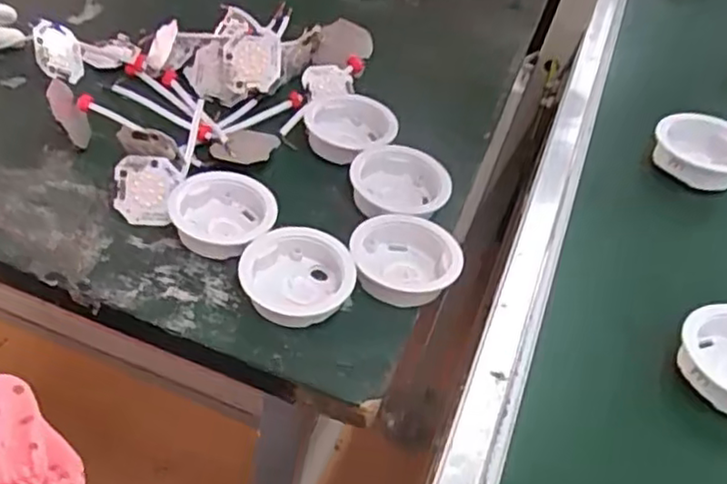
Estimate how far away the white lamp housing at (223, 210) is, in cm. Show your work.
Opposite edges: (168, 213), (277, 213)
Actual span ≈ 7.6 cm
Apparent span = 277 - 168 = 109 px
Focal length ≈ 660 px
Depth = focal length * actual span / apparent span = 660 * 7.6 / 109 = 46.0 cm
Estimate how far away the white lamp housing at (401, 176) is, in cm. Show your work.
Opposite edges: (349, 181), (452, 181)
Actual span ≈ 7.6 cm
Apparent span = 452 - 349 = 103 px
Depth = focal length * actual span / apparent span = 660 * 7.6 / 103 = 48.7 cm
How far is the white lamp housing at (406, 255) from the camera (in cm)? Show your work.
Opposite edges: (353, 261), (464, 261)
Actual span ≈ 7.5 cm
Apparent span = 464 - 353 = 111 px
Depth = focal length * actual span / apparent span = 660 * 7.5 / 111 = 44.6 cm
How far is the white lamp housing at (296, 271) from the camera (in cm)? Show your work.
Opposite edges: (237, 277), (356, 277)
Actual span ≈ 7.7 cm
Apparent span = 356 - 237 = 119 px
Depth = focal length * actual span / apparent span = 660 * 7.7 / 119 = 42.7 cm
